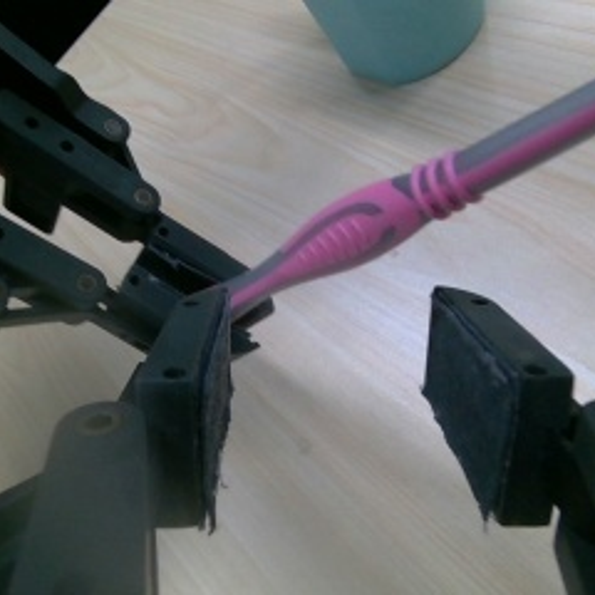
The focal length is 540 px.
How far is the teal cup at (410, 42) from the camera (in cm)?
25.1
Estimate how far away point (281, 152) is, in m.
0.280
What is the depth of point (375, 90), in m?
0.267
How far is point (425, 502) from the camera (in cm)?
17.7
